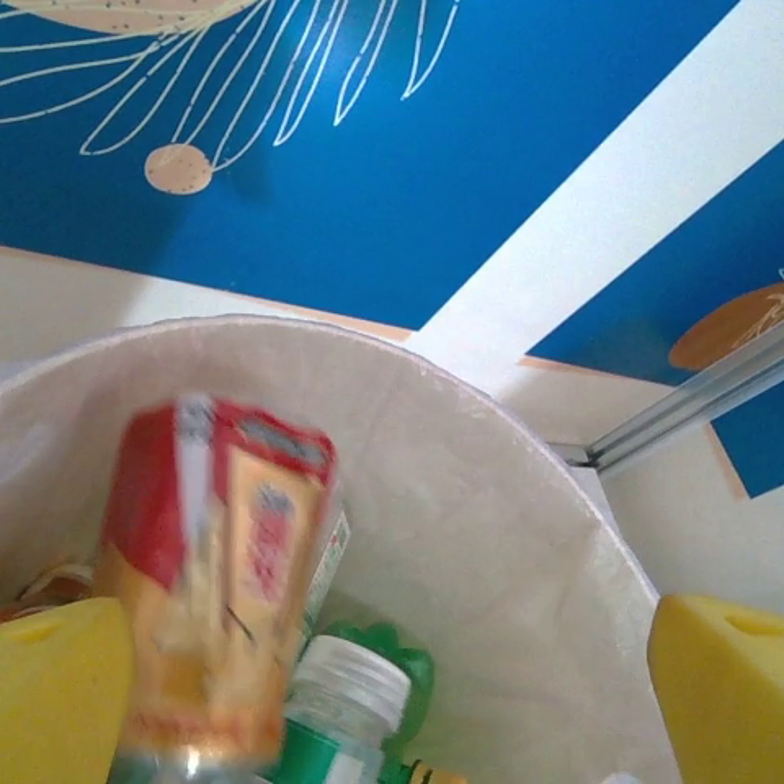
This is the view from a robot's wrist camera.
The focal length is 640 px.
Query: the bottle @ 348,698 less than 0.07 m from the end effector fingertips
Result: no
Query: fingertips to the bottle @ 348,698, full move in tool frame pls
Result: 0.013 m to the left; 0.113 m down; 0.079 m forward
